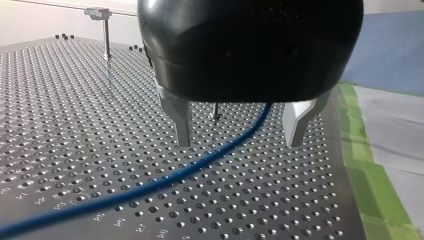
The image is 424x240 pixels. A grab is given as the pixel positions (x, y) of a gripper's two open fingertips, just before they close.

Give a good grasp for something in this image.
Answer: [[211, 152], [231, 162]]

